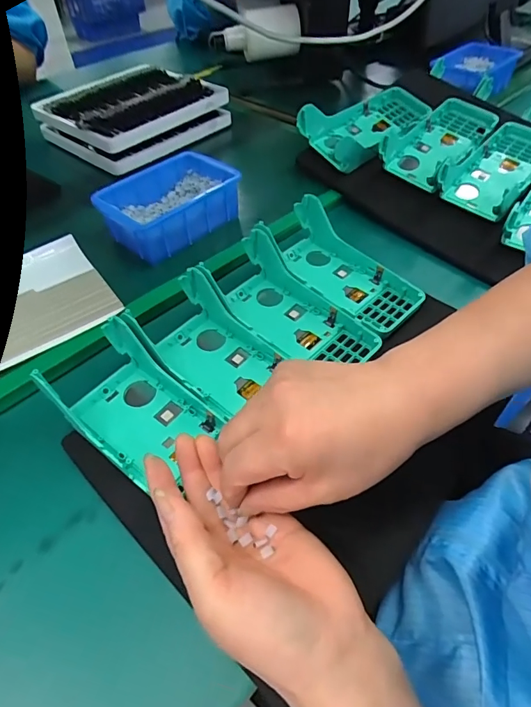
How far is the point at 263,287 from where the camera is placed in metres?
0.443

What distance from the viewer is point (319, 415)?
0.210 meters

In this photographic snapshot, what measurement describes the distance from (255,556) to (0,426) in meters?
0.242

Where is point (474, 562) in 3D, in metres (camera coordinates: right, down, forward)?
(0.136, 0.137, 0.278)

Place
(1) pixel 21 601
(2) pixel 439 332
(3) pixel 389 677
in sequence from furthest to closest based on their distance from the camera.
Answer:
(1) pixel 21 601, (2) pixel 439 332, (3) pixel 389 677

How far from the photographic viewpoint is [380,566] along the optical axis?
1.035 ft

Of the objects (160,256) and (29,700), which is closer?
(29,700)

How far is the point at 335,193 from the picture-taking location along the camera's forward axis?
54.7cm

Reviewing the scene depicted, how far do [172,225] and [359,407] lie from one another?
1.069 ft

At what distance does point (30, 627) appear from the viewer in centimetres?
28.3

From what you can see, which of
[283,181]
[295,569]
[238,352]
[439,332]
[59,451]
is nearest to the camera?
[295,569]

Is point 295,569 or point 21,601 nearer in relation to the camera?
point 295,569

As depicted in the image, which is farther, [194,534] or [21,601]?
[21,601]

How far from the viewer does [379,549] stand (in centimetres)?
32.1

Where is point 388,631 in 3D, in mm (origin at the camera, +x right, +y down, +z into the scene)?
(92, 208, 319)

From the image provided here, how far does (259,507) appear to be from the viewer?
9.65 inches

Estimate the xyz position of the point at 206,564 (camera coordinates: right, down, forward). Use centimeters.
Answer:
(-2.8, 10.0, 20.2)

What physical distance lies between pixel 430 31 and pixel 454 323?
69.8cm

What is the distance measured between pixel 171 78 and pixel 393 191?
44.3cm

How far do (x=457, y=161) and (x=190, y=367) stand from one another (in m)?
0.409

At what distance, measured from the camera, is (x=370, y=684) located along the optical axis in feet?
0.626

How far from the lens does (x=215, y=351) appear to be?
39.0 centimetres

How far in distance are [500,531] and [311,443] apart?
18.1 cm
